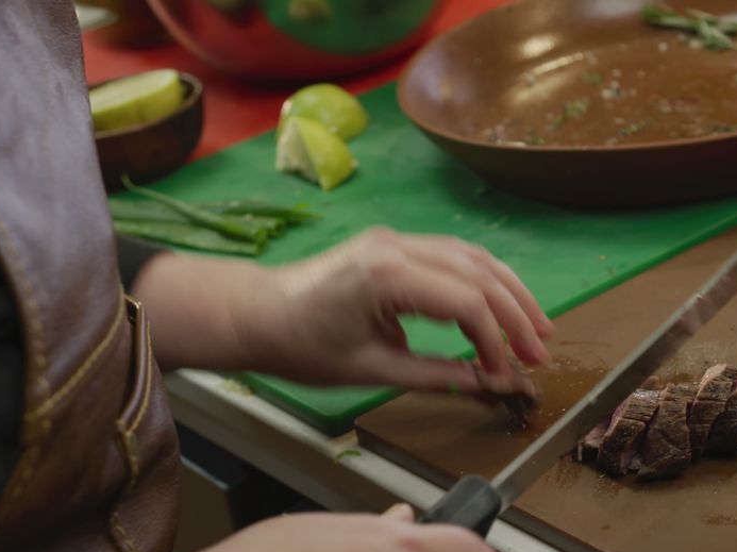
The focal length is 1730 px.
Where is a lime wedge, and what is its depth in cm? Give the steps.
Pixel: (135, 99)
Edge pixels: (91, 112), (180, 86)
Apparent size = √((180 − 91)² + (112 − 86)²) = 93 px
Physical size ≈ 5.8 cm
Depth = focal length × physical size ÷ apparent size = 1730 × 5.8 ÷ 93 = 107.9 cm
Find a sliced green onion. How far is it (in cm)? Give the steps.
Pixel: (188, 236)
Edge pixels: (114, 224), (263, 249)
Apparent size = √((263 − 114)² + (249 − 224)²) = 151 px
Physical size ≈ 8.7 cm
Depth = focal length × physical size ÷ apparent size = 1730 × 8.7 ÷ 151 = 99.7 cm
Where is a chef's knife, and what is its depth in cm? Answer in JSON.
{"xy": [634, 370], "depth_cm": 71.5}
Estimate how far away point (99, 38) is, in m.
1.403
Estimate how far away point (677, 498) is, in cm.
71.6
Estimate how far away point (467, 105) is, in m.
1.076
